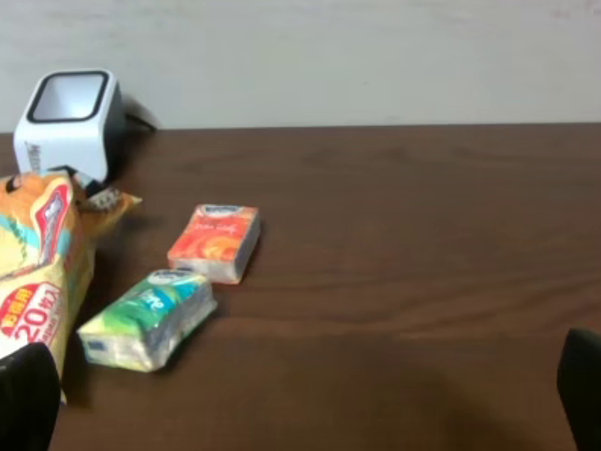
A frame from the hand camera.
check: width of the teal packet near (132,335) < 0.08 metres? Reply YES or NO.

YES

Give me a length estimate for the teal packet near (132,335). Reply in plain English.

Tip to tip, the teal packet near (132,335) measures about 0.08 metres.

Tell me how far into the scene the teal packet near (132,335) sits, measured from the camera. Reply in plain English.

The camera is separated from the teal packet near (132,335) by 0.28 metres.

